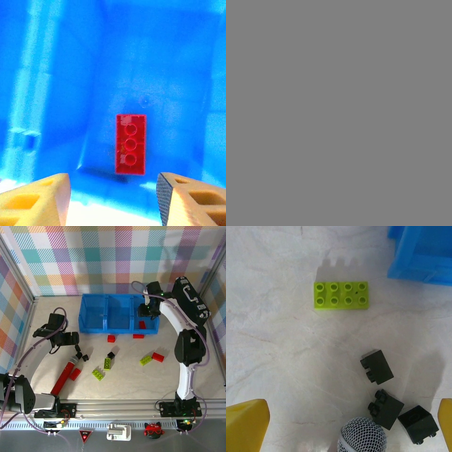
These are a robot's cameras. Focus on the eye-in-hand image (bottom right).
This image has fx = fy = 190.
The span of the lime green brick seen at (x=341, y=295) along its longest direction is 6.3 centimeters.
The span of the lime green brick seen at (x=341, y=295) from edge to edge is 3.2 centimeters.
Looking through the camera, the lime green brick seen at (x=341, y=295) is about 21.4 centimeters away.
